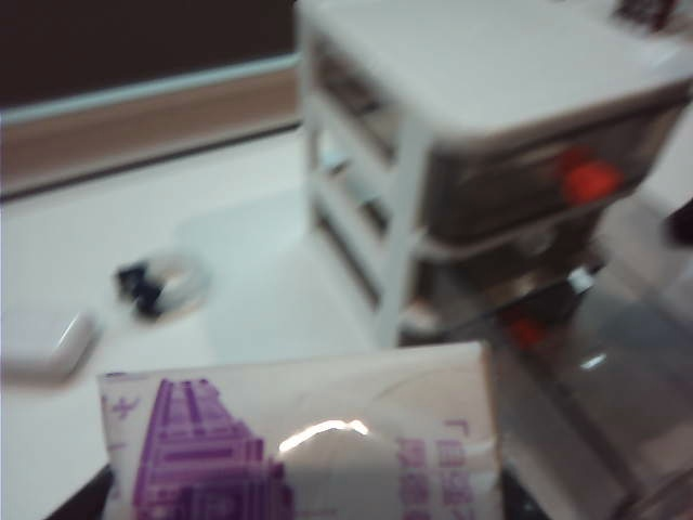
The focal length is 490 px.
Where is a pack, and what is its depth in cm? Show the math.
Location: (304, 444)
Edges: (107, 446), (495, 430)
Apparent size = √((495 − 107)² + (446 − 430)²) = 388 px
Actual size ≈ 6.6 cm
Distance from the camera = focal length × actual size / apparent size = 490 × 6.6 / 388 = 8.3 cm
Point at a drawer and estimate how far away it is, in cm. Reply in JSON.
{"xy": [466, 142], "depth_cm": 17.6}
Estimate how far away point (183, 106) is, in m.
0.508
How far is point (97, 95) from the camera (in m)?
0.515
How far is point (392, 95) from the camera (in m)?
0.204
